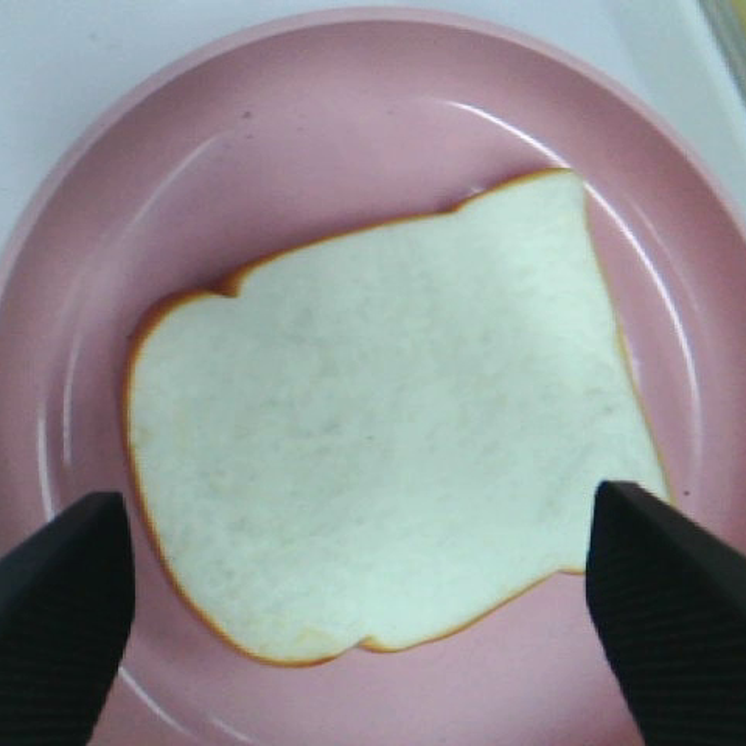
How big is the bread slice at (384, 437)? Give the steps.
Actual span: about 12.6 cm
Endpoints: (147, 512), (626, 361)
Span in the image = sqrt((626 - 147)^2 + (512 - 361)^2) = 502 px
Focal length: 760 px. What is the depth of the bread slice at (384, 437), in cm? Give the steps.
Depth = focal length * actual span / span in the image = 760 * 12.6 / 502 = 19.1 cm
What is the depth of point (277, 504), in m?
0.179
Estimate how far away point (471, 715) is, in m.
0.204
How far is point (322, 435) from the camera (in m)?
0.181
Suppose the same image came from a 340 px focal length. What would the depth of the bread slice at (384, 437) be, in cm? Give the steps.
Depth = focal length * actual span / span in the image = 340 * 12.6 / 502 = 8.5 cm
